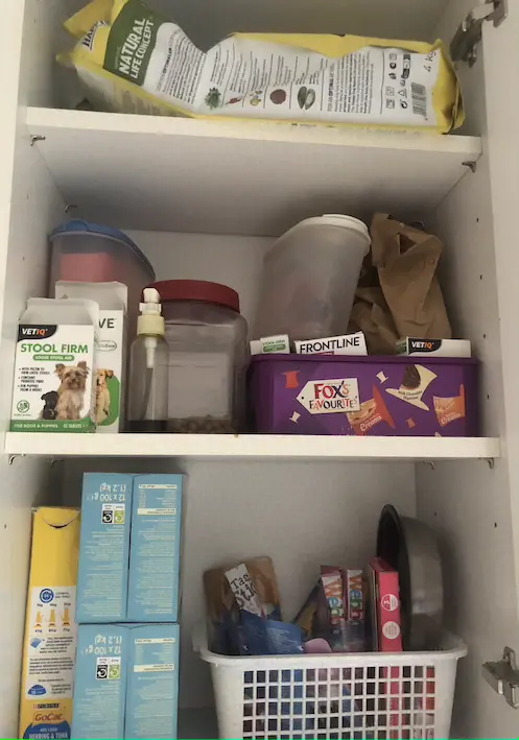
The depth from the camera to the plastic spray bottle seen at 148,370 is 1.067 m.
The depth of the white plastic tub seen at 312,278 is 1.167 m.
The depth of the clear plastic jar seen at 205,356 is 1.083 m.
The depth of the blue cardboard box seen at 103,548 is 1.044 m.
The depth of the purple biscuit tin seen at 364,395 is 1.074 m.
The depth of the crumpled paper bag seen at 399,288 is 1.184 m.
